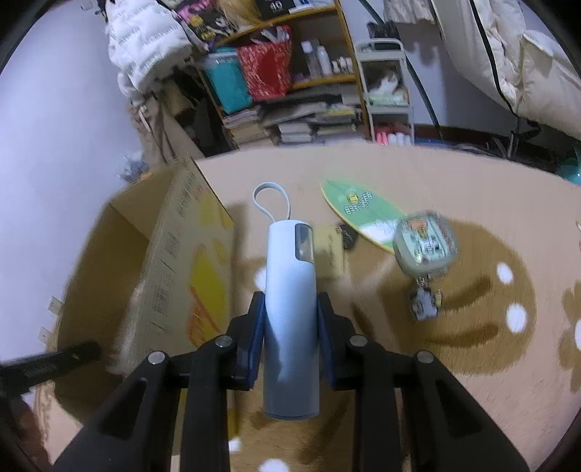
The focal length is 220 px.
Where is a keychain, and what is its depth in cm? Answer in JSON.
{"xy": [425, 249], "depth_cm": 15.8}
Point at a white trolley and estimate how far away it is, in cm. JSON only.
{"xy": [385, 91], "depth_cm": 69.5}
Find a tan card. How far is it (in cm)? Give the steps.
Position in the image: (329, 256)
Edges: (327, 225), (331, 278)
Apparent size = sqrt((331 - 327)**2 + (278 - 225)**2) = 53 px
Actual size ~ 5.1 cm
Distance = focal length * actual size / apparent size = 220 * 5.1 / 53 = 21.2 cm
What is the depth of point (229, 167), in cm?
40.1
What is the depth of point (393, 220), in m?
0.211
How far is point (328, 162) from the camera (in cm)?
31.5
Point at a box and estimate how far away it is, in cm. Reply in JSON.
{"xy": [189, 261], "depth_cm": 15.4}
